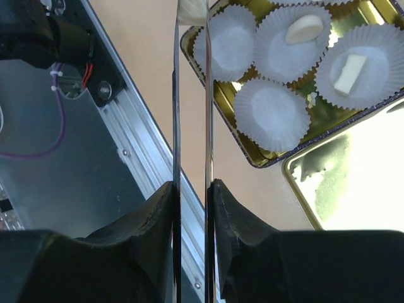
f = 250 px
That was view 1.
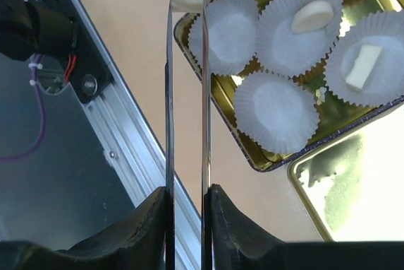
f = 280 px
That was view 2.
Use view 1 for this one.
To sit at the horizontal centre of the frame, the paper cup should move left.
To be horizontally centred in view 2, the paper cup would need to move left.
